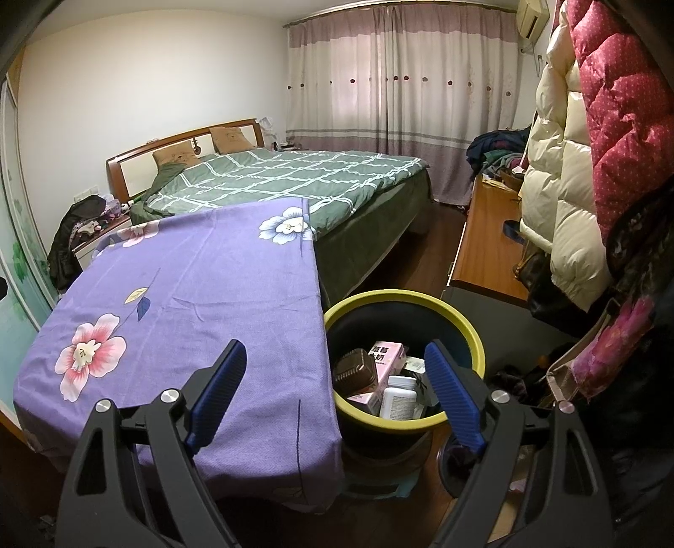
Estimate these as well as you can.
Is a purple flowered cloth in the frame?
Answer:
yes
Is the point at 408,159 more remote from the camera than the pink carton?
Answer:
yes
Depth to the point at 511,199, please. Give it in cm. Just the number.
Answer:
124
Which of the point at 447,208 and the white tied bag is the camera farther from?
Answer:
no white tied bag in view
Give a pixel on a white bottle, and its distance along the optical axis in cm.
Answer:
398,398, 31 centimeters
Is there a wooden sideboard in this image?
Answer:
yes
